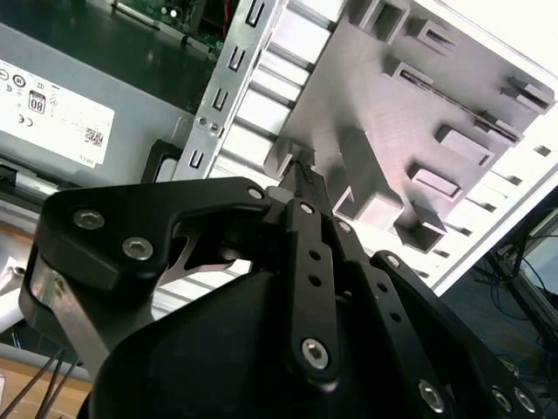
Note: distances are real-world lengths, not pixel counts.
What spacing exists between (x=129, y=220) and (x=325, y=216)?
7.3 cm

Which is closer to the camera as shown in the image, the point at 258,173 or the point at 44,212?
the point at 44,212

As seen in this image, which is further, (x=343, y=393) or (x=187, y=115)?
(x=187, y=115)

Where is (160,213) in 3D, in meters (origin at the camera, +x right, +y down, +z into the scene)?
(-0.030, 0.002, 0.090)

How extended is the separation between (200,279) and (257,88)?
0.27 meters

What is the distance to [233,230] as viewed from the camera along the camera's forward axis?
0.11 m

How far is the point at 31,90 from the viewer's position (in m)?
0.19

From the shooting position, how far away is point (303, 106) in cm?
34.3

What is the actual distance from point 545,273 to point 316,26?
4.911 ft

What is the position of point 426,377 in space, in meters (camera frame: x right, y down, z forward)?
(0.031, 0.036, 0.072)

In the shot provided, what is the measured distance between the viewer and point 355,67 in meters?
0.32

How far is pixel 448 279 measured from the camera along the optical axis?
464mm

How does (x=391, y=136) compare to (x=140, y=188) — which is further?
(x=391, y=136)

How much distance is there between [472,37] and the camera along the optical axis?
0.31 metres

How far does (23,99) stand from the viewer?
0.638 feet

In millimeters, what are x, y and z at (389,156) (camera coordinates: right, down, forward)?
(118, -53, 366)

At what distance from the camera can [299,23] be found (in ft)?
1.01

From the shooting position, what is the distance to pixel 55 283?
7.7 centimetres

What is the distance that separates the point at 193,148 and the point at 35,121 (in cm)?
9.8

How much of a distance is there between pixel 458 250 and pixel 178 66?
15.32 inches

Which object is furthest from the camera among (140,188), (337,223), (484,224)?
(484,224)

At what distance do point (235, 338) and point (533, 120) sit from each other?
15.47 inches

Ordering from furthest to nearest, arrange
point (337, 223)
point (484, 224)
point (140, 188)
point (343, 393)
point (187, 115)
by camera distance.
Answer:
point (484, 224) → point (187, 115) → point (337, 223) → point (140, 188) → point (343, 393)
